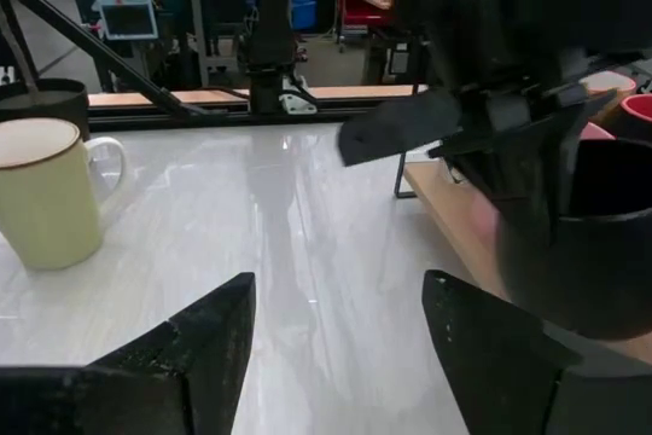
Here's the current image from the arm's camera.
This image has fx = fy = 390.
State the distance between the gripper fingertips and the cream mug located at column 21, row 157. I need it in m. 0.314 meters
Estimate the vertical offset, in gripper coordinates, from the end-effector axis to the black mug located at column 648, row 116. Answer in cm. up by 2.3 centimeters
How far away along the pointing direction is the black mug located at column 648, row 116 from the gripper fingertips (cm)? 23.7 centimeters
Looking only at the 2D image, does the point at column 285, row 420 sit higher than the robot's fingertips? no
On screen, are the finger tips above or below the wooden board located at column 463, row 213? below
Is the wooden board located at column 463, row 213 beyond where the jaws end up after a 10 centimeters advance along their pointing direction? yes
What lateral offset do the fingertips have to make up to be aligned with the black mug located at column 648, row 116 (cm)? right by 28.0 centimeters
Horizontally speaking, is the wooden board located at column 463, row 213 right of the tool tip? yes
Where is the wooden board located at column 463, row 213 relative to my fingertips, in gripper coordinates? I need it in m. right by 0.145 meters, down by 0.070 meters, forward by 0.259 meters
